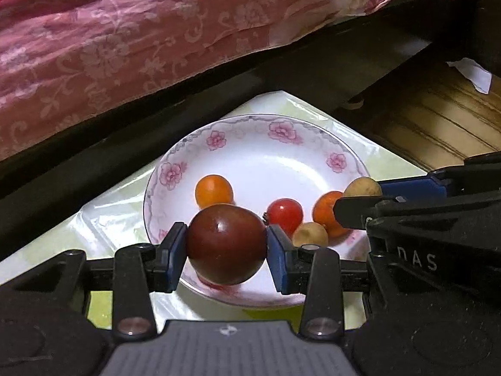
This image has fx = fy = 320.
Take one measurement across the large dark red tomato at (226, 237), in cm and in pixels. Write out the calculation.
Physical size: about 4.0 cm
Endpoints: (226, 203), (226, 286)
Apparent size = 286 - 203 = 83 px
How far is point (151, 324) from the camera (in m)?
0.063
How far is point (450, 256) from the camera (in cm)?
7.1
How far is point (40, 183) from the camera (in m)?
0.250
